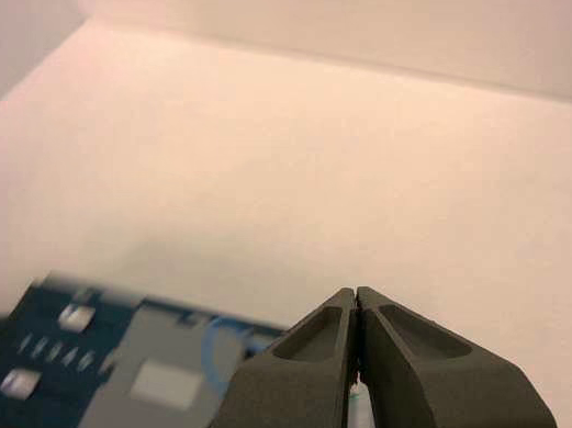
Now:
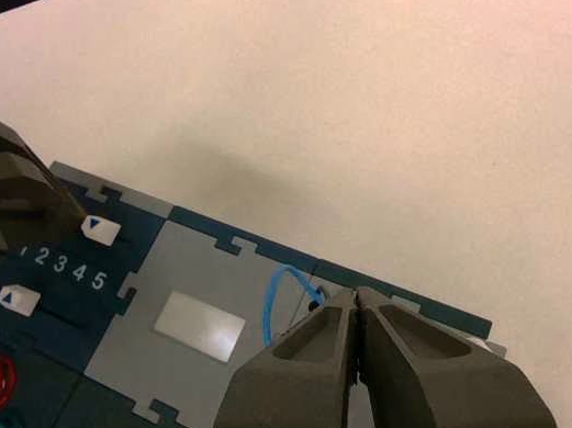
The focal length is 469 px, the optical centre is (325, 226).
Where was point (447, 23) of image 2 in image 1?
[356, 136]
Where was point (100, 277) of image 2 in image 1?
[87, 356]
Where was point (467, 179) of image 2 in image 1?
[380, 252]
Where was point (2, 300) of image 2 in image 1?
[5, 387]
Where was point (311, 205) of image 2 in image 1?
[259, 287]
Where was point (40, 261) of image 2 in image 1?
[41, 349]
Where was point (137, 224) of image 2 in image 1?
[115, 313]
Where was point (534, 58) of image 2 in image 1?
[423, 155]
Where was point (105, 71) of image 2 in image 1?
[88, 200]
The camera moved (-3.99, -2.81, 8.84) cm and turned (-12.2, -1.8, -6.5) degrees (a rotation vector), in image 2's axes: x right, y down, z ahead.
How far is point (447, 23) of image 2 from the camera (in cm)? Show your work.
In image 1: (356, 136)
Lens distortion: small
Corrected for the turn = (356, 136) rotated by (12.2, 1.8, 6.5) degrees = (390, 31)
Parallax in x = 390 - 447 = -57 px
Pixels from centre = 390 - 325 = 65 px
Depth = (focal length * move right - pixels from centre * move ahead) / parallax = (469 * (-3.99) - 65 * 8.84) / (-57) = (-1871.31 - 574.6) / (-57) = -2445.91 / (-57) = 42.9 cm
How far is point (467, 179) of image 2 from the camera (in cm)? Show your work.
In image 1: (380, 252)
Lens distortion: small
Corrected for the turn = (380, 252) rotated by (12.2, 1.8, 6.5) degrees = (398, 159)
Parallax in x = 398 - 467 = -69 px
Pixels from centre = 398 - 325 = 73 px
Depth = (focal length * move right - pixels from centre * move ahead) / parallax = (469 * (-3.99) - 73 * 8.84) / (-69) = (-1871.31 - 645.32) / (-69) = -2516.63 / (-69) = 36.5 cm
